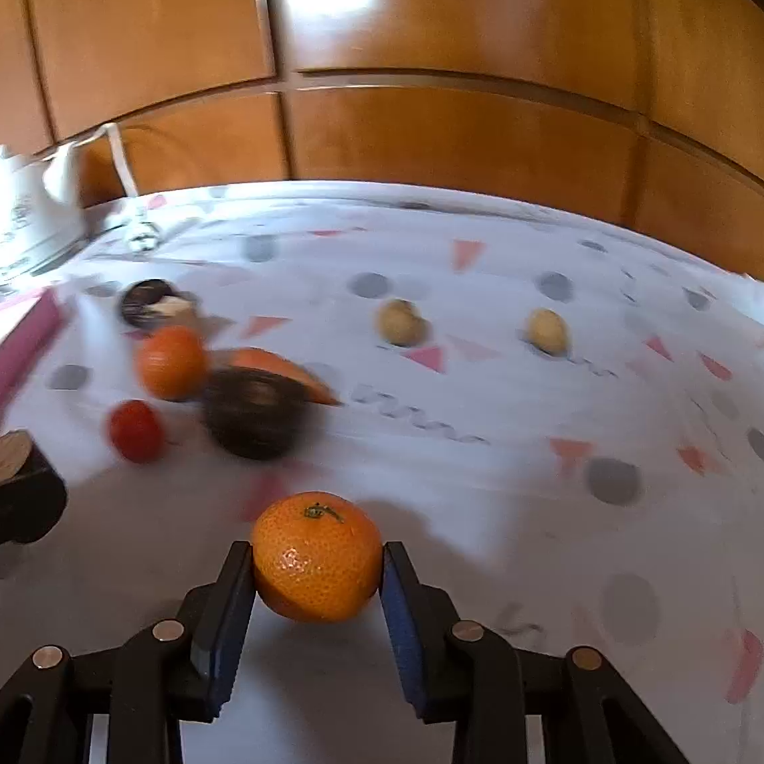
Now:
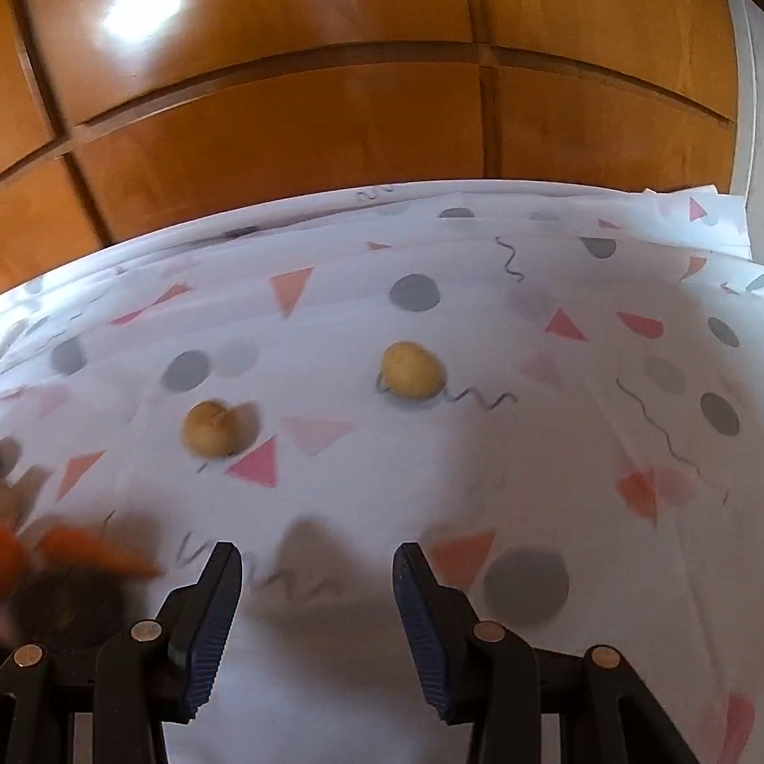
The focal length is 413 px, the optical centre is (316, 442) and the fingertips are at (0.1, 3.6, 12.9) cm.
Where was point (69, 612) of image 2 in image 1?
[270, 399]
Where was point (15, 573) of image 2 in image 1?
[196, 374]
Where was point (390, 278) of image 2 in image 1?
[540, 271]
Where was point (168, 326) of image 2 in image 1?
[354, 251]
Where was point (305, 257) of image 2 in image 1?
[476, 236]
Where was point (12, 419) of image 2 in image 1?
[191, 279]
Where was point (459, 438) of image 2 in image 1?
[574, 385]
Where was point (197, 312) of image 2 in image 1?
[381, 248]
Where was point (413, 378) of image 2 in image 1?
[551, 335]
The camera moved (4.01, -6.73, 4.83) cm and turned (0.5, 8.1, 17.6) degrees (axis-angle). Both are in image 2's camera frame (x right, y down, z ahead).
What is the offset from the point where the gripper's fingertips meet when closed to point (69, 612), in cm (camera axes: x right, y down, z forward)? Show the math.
Same point in image 1: (270, 399)
Lens distortion: too large to triangulate
Depth ≈ 11.9 cm
Right of the camera ≈ -8.8 cm
Down from the camera ≈ 6.1 cm
Offset = (right, down, depth) - fingertips = (-8.8, 6.1, 11.9) - (0.1, 3.6, 12.9) = (-8.9, 2.5, -1.0) cm
If I closed now, would that point be between the fingertips? no
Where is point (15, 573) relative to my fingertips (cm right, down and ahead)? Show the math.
Same point in image 1: (196, 374)
Lens distortion: too large to triangulate
Depth ≈ 13.9 cm
Right of the camera ≈ -13.2 cm
Down from the camera ≈ 5.7 cm
Offset = (right, down, depth) - fingertips = (-13.2, 5.7, 13.9) - (0.1, 3.6, 12.9) = (-13.3, 2.1, 1.0) cm
If I closed now, would that point be between the fingertips? no
